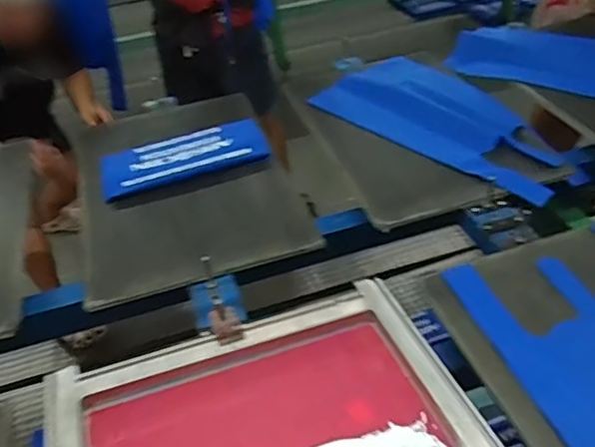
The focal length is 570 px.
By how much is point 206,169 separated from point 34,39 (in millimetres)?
868

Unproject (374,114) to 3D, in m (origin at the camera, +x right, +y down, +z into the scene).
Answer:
(0.174, -0.246, 1.281)

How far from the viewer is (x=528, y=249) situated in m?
0.900

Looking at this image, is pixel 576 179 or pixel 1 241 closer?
pixel 1 241

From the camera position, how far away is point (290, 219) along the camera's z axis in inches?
41.23

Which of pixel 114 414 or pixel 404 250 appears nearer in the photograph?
pixel 114 414

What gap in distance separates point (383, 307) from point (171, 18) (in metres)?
1.336

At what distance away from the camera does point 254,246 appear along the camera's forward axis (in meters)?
1.153

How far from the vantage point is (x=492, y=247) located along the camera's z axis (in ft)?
3.232

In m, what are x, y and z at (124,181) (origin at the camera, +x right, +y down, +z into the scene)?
(-0.334, -0.082, 1.098)

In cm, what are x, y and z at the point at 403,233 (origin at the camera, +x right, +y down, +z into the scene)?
(19.2, 1.9, 102.9)

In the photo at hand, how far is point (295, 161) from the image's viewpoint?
6.984ft

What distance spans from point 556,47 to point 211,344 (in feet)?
3.890

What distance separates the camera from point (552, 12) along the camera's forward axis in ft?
5.775

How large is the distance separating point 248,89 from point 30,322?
118.4 cm

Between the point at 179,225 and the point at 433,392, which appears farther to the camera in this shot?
the point at 179,225

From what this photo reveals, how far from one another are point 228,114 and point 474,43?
0.659 metres

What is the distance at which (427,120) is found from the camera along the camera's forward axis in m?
1.231

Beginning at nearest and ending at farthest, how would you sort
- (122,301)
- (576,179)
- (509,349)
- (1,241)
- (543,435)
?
1. (543,435)
2. (509,349)
3. (122,301)
4. (1,241)
5. (576,179)

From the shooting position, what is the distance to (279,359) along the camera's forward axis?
755 millimetres

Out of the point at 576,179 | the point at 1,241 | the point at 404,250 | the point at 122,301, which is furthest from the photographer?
the point at 404,250

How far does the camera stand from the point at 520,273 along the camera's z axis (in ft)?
2.888

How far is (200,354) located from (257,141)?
528 mm
